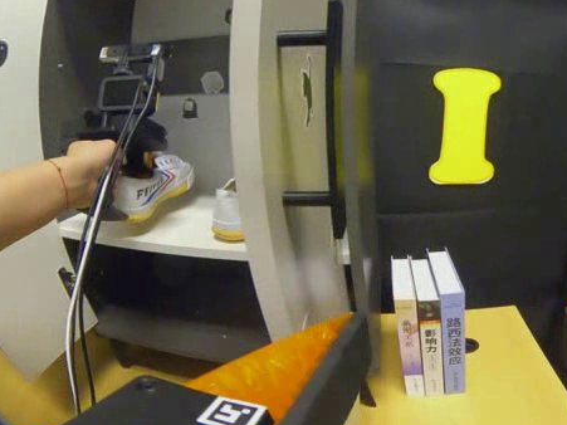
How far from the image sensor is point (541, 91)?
31.16 inches

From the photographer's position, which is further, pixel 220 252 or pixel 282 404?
pixel 220 252

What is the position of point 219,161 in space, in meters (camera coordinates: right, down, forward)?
(-0.132, -0.107, 0.806)

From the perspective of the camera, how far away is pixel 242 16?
0.553ft

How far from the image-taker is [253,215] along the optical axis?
204 millimetres

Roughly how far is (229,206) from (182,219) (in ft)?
0.504

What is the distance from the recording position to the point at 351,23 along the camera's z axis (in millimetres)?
366

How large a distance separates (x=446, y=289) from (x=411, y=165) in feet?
1.537

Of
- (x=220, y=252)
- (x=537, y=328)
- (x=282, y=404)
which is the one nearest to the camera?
(x=282, y=404)

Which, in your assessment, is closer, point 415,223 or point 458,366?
point 458,366

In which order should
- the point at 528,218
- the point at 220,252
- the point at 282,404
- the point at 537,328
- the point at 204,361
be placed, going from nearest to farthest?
the point at 282,404 < the point at 220,252 < the point at 204,361 < the point at 528,218 < the point at 537,328

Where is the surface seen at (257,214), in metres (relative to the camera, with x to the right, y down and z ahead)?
(-0.013, 0.001, 0.203)

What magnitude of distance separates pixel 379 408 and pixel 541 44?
99.7 centimetres

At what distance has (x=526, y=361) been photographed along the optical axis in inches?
25.54

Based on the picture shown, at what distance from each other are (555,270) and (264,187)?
1118mm

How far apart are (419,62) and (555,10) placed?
1.305ft

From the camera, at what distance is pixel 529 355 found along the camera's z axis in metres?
0.661

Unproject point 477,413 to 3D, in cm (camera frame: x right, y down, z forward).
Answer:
(27.6, 41.3, 56.8)

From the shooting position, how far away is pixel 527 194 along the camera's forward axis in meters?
0.904

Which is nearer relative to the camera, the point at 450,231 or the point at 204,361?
the point at 204,361

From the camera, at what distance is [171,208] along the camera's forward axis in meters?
0.730

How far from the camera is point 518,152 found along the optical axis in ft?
2.844

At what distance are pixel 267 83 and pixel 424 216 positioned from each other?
2.879ft
